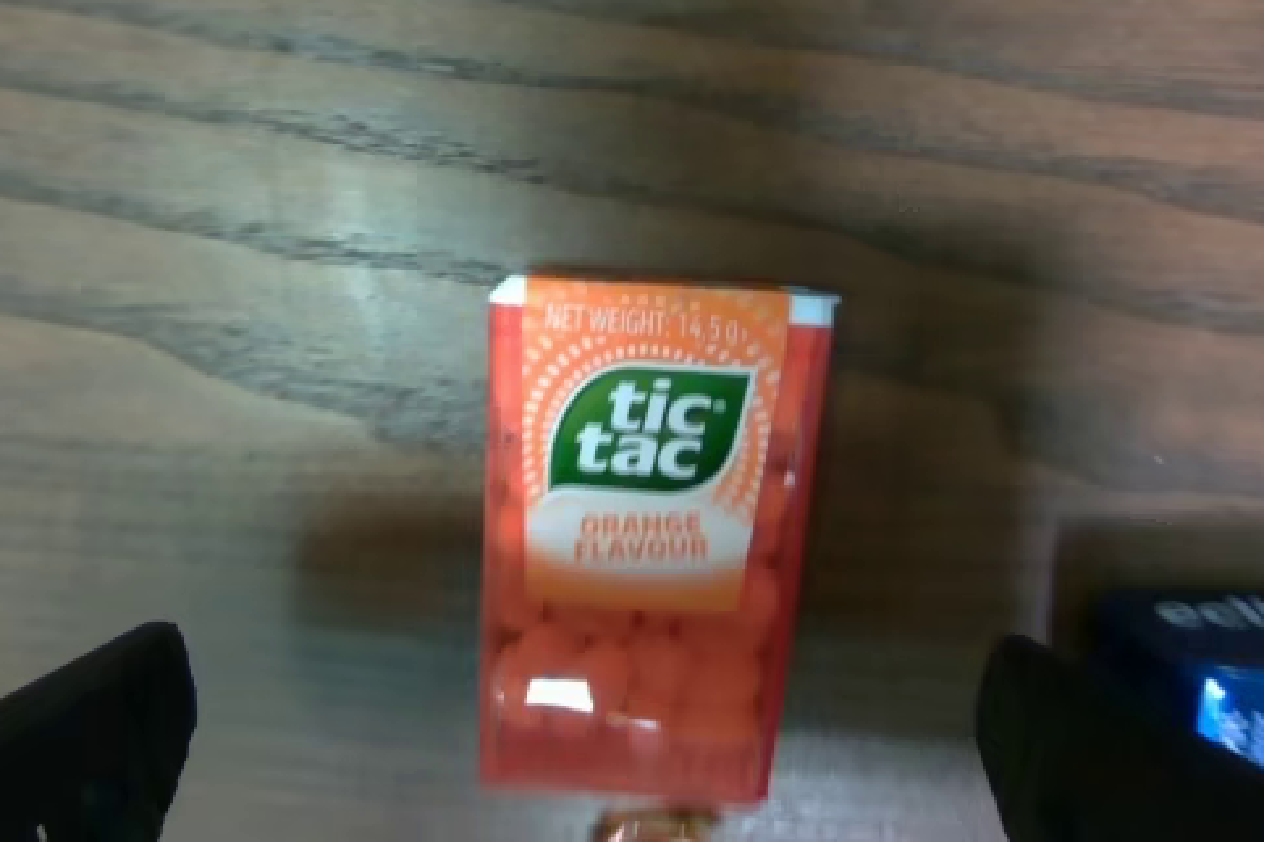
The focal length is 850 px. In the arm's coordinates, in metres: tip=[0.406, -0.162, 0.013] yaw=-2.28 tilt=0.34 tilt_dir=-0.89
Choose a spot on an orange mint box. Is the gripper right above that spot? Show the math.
Orange mint box: at (659, 528)
Spot straight below the gripper: (568, 646)
Gap right in the image ~ 0.010 m
Gap up in the image ~ 0.016 m
Image right, in the arm's axes = (cos(yaw), sin(yaw)) = (cos(-2.28), sin(-2.28)) = (-0.651, -0.759)
Image up, in the arm's axes = (-sin(yaw), cos(yaw)) = (0.759, -0.651)
Move = gap right * image right + gap up * image up = 0.010 * (-0.651, -0.759) + 0.016 * (0.759, -0.651) = (0.006, -0.018) m
Goal = tip + move = (0.406, -0.162) + (0.006, -0.018) = (0.412, -0.180) m
Distance to move = sqrt(0.006**2 + (-0.018)**2) = 0.019 m
Lined up (within 0.02 m)? 0.019 < 0.02, so yes
